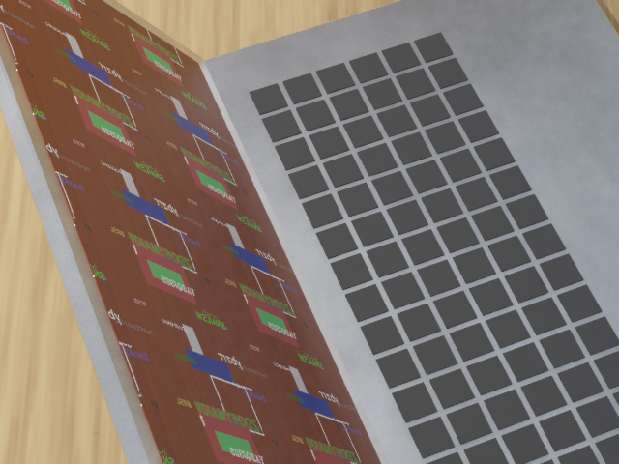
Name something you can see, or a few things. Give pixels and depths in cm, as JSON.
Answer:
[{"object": "laptop", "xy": [335, 229], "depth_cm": 73.7}]

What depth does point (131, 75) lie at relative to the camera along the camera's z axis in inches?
27.16

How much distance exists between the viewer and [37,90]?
0.59 meters

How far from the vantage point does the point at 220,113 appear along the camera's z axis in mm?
764

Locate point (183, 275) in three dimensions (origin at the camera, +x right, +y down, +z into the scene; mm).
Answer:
(-51, 18, 603)

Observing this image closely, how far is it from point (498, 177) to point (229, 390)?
0.776ft

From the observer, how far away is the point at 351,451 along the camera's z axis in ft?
2.10

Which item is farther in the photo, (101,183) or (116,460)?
(116,460)

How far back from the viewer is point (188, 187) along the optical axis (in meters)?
0.67

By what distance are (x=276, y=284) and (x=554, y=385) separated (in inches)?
5.42

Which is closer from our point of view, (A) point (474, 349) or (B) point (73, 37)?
(B) point (73, 37)

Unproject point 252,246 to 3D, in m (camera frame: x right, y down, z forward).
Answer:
(-0.026, 0.007, 0.690)

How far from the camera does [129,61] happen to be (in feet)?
2.29

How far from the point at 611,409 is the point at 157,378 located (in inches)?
9.79

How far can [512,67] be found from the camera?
0.79 metres

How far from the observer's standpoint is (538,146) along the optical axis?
0.77 metres

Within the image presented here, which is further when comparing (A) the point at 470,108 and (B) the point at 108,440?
(A) the point at 470,108

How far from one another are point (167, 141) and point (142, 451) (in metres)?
0.22
